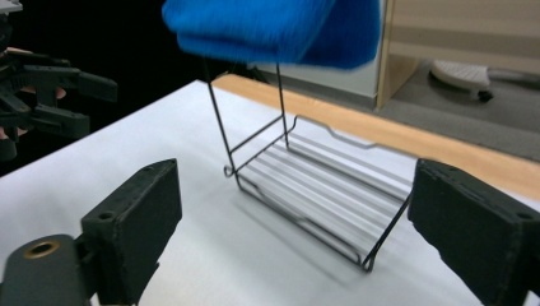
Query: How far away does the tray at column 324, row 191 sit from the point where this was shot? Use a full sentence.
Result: The tray at column 324, row 191 lies at roughly 0.37 metres from the camera.
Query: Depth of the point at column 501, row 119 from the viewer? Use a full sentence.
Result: The distance from the camera to the point at column 501, row 119 comes out to 1.33 metres.
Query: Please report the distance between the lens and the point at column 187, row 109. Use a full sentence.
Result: The distance from the camera to the point at column 187, row 109 is 0.59 metres.
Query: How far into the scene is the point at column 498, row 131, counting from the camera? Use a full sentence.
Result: The point at column 498, row 131 lies at roughly 1.27 metres from the camera.
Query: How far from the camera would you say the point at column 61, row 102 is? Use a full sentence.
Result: From where the picture was taken, the point at column 61, row 102 is about 1.21 metres away.
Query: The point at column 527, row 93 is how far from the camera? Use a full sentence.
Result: Measured from the camera, the point at column 527, row 93 is 1.46 metres away.
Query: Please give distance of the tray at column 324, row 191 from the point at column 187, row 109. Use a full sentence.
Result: As the crow flies, the tray at column 324, row 191 to the point at column 187, row 109 is 0.37 metres.
